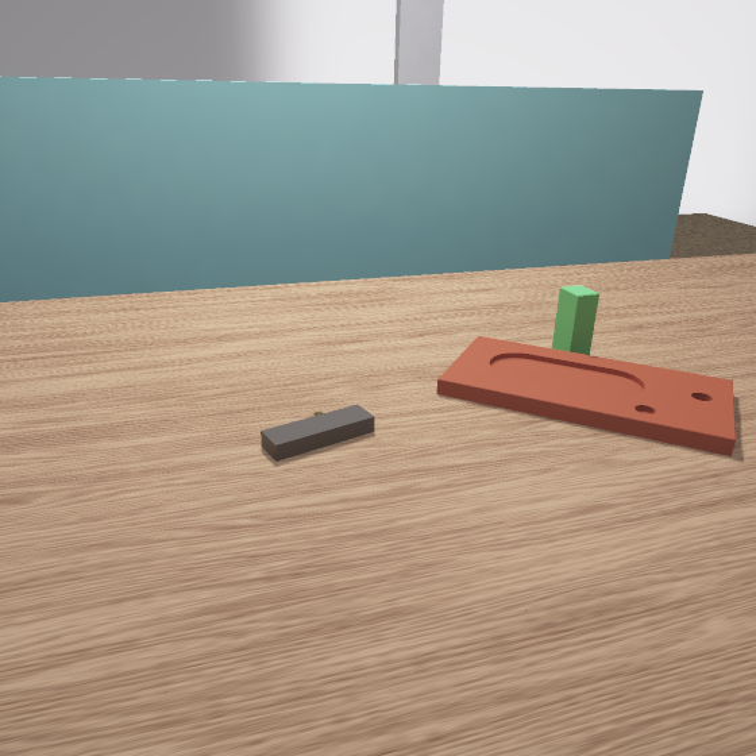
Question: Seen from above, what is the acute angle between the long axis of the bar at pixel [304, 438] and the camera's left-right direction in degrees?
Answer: 34

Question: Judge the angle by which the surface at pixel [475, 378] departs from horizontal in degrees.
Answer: 1

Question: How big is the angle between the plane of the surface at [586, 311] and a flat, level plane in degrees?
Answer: 90

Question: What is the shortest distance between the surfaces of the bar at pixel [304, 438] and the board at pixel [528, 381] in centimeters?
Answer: 7

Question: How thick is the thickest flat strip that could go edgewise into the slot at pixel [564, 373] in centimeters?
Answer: 5

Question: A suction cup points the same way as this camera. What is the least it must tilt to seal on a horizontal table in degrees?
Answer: 66

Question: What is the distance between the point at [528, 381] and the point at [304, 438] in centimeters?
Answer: 18

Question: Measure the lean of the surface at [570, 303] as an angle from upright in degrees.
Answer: 1

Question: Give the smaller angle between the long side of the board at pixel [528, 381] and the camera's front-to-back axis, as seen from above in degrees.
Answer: 66

